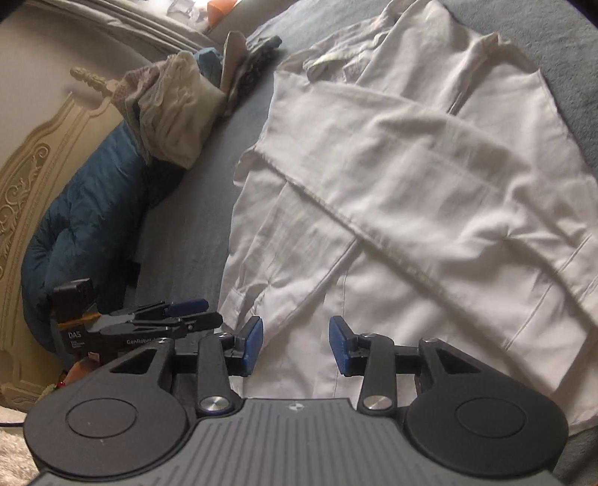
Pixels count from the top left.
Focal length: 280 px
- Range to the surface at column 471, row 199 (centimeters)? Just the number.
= 17.5
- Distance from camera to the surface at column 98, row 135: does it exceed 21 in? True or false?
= true
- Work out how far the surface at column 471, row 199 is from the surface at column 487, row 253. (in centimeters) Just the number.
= 4.5
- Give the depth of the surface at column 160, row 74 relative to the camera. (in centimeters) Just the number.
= 56.8
